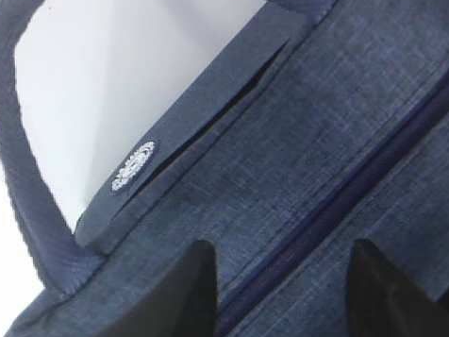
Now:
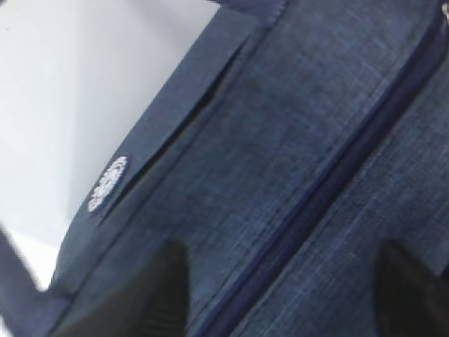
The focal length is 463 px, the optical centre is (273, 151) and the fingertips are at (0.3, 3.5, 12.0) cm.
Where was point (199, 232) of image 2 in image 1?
[229, 212]
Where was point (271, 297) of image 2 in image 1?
[287, 287]
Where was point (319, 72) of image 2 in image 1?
[358, 73]
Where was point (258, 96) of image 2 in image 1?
[299, 89]
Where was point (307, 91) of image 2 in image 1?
[345, 90]
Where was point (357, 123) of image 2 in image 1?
[389, 128]
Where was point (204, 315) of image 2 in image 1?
[222, 295]
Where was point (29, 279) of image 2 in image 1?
[70, 235]
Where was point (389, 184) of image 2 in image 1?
[413, 191]
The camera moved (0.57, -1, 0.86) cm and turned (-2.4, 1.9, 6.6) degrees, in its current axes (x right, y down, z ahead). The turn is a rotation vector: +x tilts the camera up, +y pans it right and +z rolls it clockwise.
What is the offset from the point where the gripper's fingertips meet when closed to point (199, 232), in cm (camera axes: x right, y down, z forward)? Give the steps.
Match in image 1: (229, 212)
Lens distortion: small
Without the rotation = (229, 212) rotated by (2.4, -1.9, -6.6) degrees = (220, 198)
Parallax in y = 198 - 232 = -34 px
Pixels from centre = 198 - 151 = 47 px
Depth = (focal length * move down - pixels from centre * move ahead) / parallax = (463 * (-1) - 47 * 0.86) / (-34) = (-463 - 40.42) / (-34) = -503.42 / (-34) = 14.8 cm
Right of the camera = (x - centre x) * depth / focal length = (199 - 273) * 14.8 / 463 = -2.4 cm
Down from the camera = (y - centre y) * depth / focal length = (232 - 151) * 14.8 / 463 = 2.6 cm
From the fingertips = (right, down, depth) - fingertips = (-2.4, 2.6, 14.8) - (0.3, 3.5, 12.0) = (-2.7, -0.9, 2.8) cm
Between the fingers? no
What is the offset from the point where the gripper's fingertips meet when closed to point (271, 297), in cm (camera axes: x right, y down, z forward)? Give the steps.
Match in image 1: (287, 287)
Lens distortion: small
Without the rotation = (287, 287) rotated by (2.4, -1.9, -6.6) degrees = (286, 265)
Parallax in y = 265 - 297 = -32 px
Pixels from centre = 265 - 151 = 114 px
Depth = (focal length * move down - pixels from centre * move ahead) / parallax = (463 * (-1) - 114 * 0.86) / (-32) = (-463 - 98.04) / (-32) = -561.04 / (-32) = 17.5 cm
Right of the camera = (x - centre x) * depth / focal length = (271 - 273) * 17.5 / 463 = -0.1 cm
Down from the camera = (y - centre y) * depth / focal length = (297 - 151) * 17.5 / 463 = 5.5 cm
From the fingertips = (right, down, depth) - fingertips = (-0.1, 5.5, 17.5) - (0.3, 3.5, 12.0) = (-0.4, 2.0, 5.5) cm
Between the fingers? no
